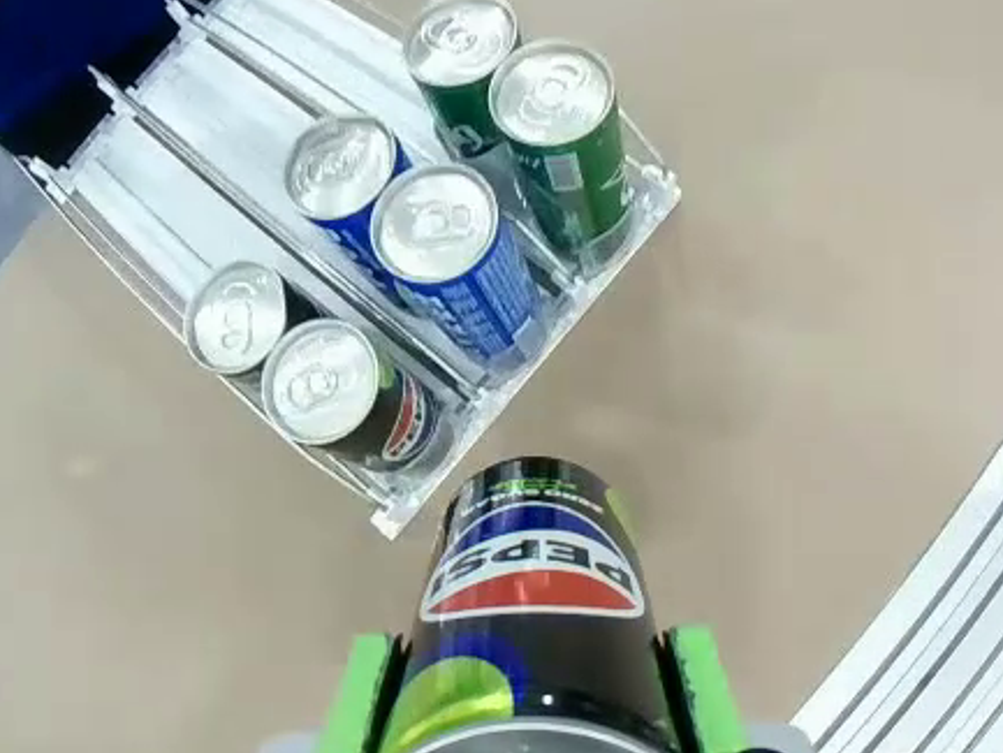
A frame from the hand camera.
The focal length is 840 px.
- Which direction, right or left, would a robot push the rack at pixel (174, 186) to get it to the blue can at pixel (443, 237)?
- Right.
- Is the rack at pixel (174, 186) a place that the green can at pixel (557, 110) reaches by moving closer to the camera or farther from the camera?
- Farther.
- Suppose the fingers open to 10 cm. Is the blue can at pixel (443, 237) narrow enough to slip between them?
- Yes.
